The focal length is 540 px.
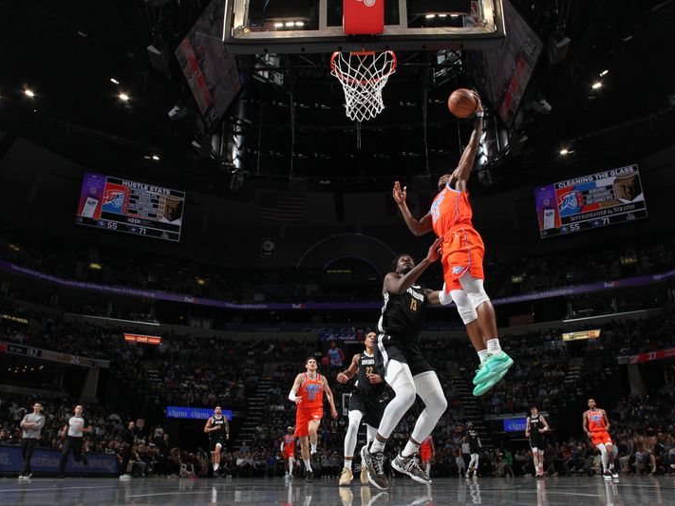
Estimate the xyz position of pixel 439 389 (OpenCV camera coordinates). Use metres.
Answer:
(1.17, 1.58, 6.21)

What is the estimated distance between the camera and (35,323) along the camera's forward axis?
1091 inches

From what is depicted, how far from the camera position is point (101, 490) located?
667 centimetres

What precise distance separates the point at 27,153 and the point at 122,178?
505 cm

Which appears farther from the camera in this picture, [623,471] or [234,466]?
[234,466]

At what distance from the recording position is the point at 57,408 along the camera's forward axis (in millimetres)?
23437

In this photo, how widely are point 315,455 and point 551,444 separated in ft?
34.4

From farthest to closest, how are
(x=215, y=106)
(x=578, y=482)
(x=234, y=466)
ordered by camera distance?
(x=234, y=466)
(x=215, y=106)
(x=578, y=482)

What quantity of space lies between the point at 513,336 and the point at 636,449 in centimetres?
1676

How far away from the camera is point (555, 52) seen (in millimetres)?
13737

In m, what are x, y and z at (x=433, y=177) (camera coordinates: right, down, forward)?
(4.91, -3.88, 27.52)

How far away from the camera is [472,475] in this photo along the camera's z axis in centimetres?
2033

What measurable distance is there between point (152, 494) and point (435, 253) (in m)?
3.87

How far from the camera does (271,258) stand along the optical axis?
39.0 metres

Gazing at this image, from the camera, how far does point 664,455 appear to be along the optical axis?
52.8 feet

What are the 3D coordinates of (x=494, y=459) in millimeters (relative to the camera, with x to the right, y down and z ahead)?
(6384, 8427, 21889)

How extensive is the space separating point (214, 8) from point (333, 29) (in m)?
8.21

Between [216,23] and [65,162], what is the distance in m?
19.8

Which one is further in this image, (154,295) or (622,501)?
(154,295)

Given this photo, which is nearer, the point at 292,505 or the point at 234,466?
the point at 292,505

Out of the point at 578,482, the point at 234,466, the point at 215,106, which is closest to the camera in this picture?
the point at 578,482

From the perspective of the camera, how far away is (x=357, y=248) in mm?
38451

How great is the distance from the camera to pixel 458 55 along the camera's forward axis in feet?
66.0
